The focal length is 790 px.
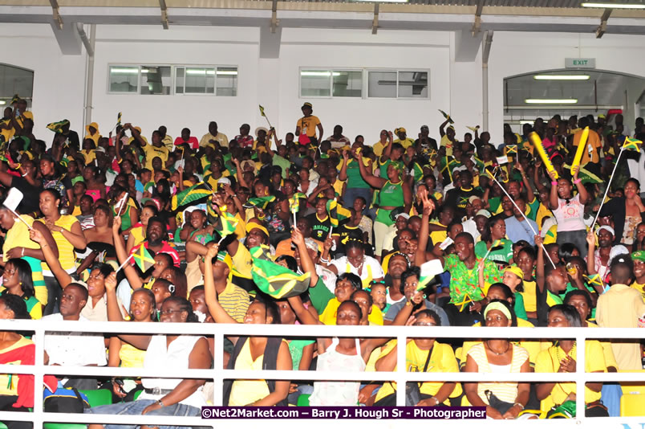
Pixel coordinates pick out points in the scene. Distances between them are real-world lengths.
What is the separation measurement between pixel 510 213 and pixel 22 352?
21.9ft

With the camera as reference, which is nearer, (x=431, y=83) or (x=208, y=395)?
(x=208, y=395)

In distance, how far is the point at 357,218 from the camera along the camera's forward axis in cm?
1062

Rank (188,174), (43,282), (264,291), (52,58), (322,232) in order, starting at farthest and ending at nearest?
(52,58) → (188,174) → (322,232) → (43,282) → (264,291)

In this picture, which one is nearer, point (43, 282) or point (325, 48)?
point (43, 282)

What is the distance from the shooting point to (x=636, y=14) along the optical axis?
1469 cm

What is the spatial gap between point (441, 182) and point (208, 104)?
6605 mm

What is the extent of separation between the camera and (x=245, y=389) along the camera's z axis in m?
5.60

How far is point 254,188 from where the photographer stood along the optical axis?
11.4 metres

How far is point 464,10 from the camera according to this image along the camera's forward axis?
1501cm

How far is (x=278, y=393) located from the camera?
551 centimetres

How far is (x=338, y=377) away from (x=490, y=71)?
14185mm

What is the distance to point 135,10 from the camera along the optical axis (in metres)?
14.7

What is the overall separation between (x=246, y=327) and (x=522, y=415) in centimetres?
209

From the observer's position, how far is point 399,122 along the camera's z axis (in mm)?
17672

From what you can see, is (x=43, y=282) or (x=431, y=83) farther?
(x=431, y=83)

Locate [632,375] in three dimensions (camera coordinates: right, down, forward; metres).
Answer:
(1.93, 1.00, 4.93)

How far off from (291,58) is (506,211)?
29.2 ft

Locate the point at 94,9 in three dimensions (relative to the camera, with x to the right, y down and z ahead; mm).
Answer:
(-4248, -3815, 14742)

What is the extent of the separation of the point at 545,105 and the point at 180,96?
9.08 m

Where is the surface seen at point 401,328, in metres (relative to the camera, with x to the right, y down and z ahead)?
(0.48, 0.69, 4.84)

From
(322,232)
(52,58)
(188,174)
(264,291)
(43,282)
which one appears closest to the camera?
(264,291)

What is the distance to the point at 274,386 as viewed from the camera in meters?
5.62
